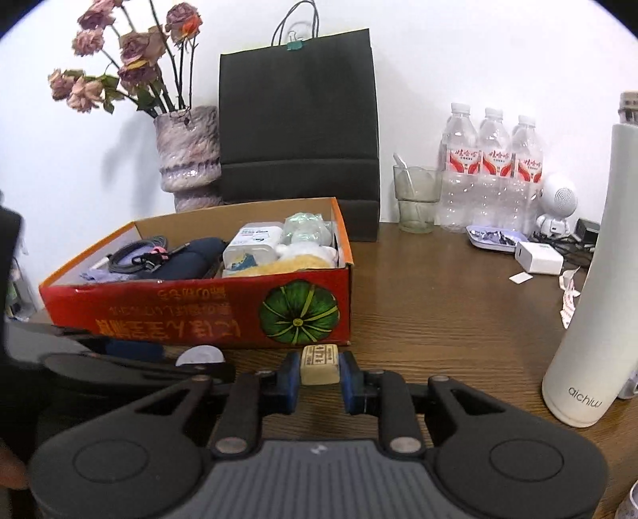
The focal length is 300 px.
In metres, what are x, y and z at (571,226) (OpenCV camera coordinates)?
(0.471, -0.113, 0.398)

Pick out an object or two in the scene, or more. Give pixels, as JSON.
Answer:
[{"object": "small tan eraser", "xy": [320, 364]}]

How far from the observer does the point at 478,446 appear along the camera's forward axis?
50 millimetres

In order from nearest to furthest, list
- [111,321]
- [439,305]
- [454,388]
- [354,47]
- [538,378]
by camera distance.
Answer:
1. [454,388]
2. [538,378]
3. [111,321]
4. [439,305]
5. [354,47]

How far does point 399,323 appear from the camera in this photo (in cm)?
25.1

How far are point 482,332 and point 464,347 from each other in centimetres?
3.0

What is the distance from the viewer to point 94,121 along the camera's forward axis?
0.53 meters

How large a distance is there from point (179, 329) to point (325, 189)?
290 mm

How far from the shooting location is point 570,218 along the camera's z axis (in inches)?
15.46

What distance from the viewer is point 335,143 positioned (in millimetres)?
377

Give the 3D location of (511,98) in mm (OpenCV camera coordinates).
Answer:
(329, -323, 354)

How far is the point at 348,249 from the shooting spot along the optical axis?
21.8 centimetres

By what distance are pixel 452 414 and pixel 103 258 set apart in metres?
0.42

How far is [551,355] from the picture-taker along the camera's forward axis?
19.1cm

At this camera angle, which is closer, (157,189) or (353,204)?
(353,204)

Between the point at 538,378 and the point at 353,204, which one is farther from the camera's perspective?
the point at 353,204

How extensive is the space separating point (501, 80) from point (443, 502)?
0.57 meters

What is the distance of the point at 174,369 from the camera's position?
4.99 inches
